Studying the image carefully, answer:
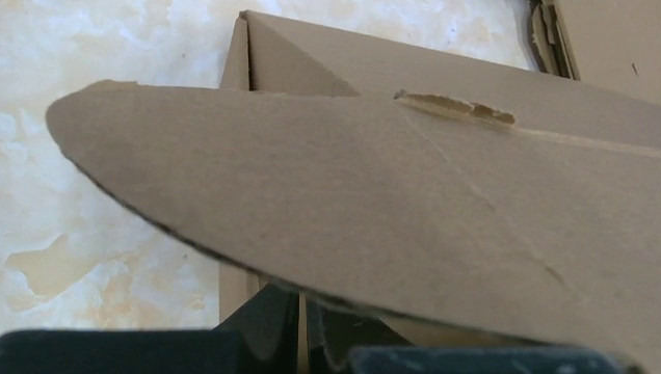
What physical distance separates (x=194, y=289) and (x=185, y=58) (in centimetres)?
14.1

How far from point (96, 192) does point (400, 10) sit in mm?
253

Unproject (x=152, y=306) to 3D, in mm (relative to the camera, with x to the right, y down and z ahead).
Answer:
(-99, 67, 242)

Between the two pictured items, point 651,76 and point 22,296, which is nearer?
point 22,296

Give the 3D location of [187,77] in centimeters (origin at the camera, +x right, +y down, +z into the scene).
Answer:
(-8.9, -6.8, 27.5)

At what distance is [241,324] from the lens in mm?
83

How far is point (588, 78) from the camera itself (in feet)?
1.19

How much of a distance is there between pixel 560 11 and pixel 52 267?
1.316 feet

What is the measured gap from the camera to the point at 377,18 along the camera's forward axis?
0.34 metres

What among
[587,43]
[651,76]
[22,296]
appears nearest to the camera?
[22,296]

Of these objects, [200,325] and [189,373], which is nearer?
[189,373]

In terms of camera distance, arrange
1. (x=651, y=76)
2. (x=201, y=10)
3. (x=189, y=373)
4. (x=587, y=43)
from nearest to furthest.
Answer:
1. (x=189, y=373)
2. (x=201, y=10)
3. (x=587, y=43)
4. (x=651, y=76)

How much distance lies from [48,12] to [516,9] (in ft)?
1.18

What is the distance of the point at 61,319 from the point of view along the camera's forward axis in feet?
0.73

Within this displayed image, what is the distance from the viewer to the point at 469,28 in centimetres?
37.4

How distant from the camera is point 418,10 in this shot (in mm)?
356

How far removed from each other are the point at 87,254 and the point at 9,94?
0.319ft

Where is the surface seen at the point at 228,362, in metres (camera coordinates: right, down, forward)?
(-0.008, 0.013, 0.032)

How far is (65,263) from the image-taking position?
229 millimetres

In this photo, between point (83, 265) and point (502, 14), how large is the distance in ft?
1.22

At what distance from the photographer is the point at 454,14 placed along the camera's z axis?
0.37 meters

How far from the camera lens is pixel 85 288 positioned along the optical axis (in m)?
0.23

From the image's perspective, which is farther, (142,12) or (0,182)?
(142,12)
